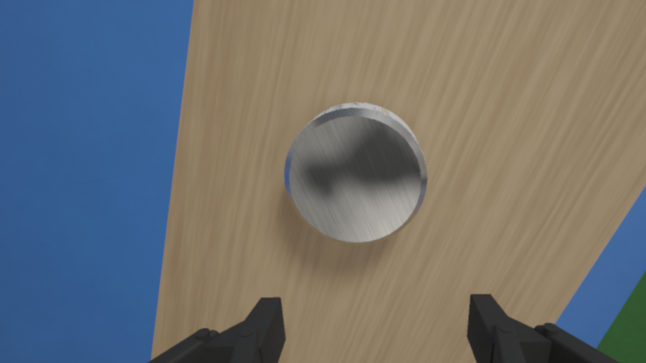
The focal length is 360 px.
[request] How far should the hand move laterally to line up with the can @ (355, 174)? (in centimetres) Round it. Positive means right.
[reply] -1
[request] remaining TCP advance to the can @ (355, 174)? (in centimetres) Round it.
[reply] 8
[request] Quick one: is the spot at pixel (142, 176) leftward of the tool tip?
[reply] yes
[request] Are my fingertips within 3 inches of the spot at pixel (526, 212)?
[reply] no
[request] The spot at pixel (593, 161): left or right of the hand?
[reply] right
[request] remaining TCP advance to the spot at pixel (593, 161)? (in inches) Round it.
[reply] 4
